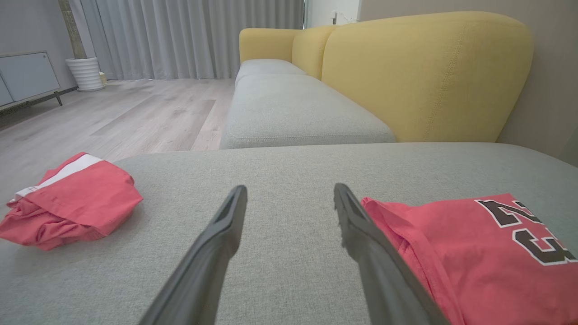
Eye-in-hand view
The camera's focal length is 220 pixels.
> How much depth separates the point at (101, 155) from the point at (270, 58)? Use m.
Around 1.47 m
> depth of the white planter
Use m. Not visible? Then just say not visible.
Around 2.53 m
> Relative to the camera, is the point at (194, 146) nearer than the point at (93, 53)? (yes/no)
Yes
